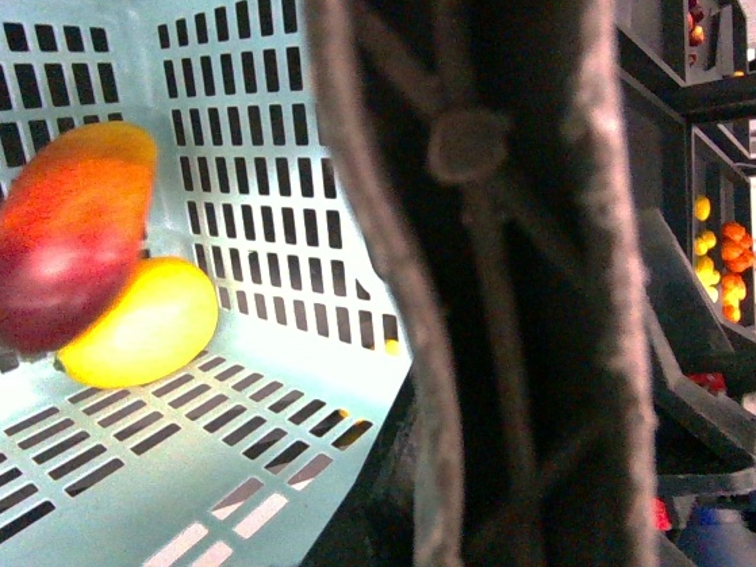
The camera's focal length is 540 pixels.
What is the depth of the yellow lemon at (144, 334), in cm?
28.2
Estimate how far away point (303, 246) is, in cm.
30.0
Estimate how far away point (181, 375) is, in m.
0.33
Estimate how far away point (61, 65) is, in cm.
27.7
